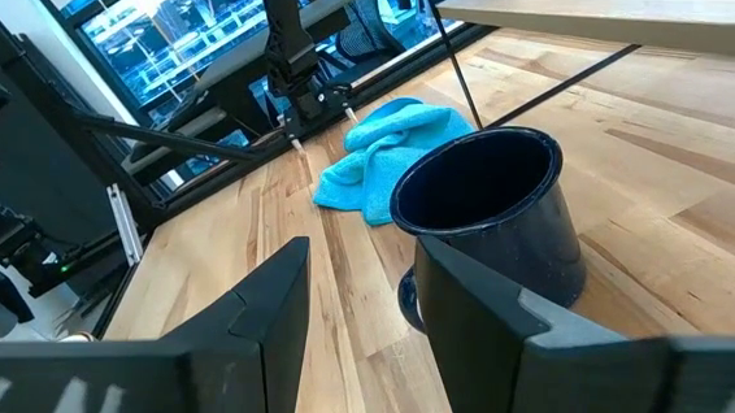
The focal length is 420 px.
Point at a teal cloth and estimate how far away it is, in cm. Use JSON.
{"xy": [411, 126], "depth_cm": 50.7}
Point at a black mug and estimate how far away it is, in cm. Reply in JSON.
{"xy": [477, 195], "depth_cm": 30.2}
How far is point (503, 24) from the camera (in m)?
0.292
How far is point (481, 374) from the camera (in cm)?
7.1
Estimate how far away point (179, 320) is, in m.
0.470
